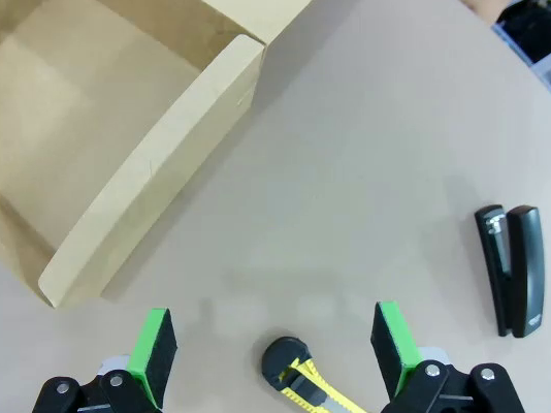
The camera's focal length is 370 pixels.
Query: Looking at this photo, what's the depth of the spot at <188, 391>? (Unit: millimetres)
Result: It's roughly 239mm from the lens.
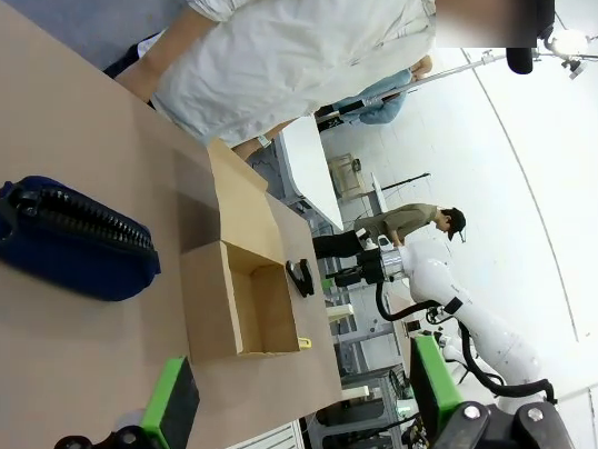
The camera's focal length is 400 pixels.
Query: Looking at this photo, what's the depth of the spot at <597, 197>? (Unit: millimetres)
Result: It's roughly 3493mm from the lens.
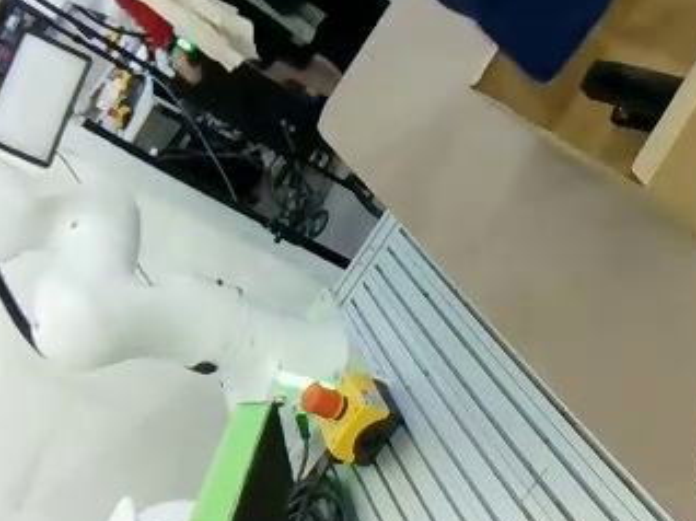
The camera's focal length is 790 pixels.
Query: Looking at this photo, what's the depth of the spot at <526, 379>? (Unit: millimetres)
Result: It's roughly 753mm from the lens.
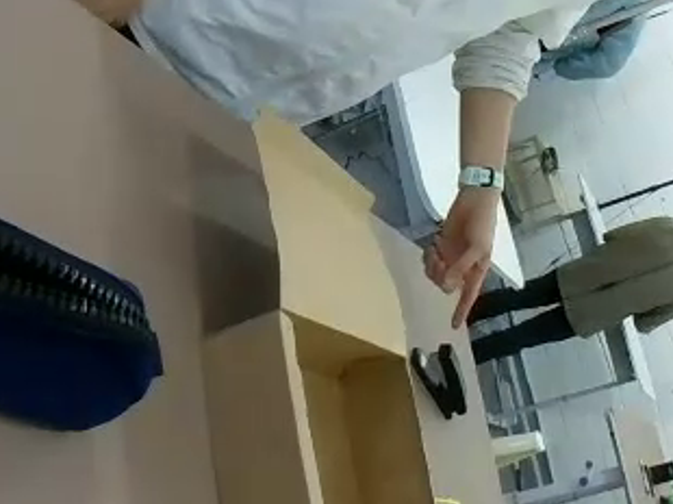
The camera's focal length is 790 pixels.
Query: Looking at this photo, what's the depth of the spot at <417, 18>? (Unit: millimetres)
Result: It's roughly 810mm from the lens.
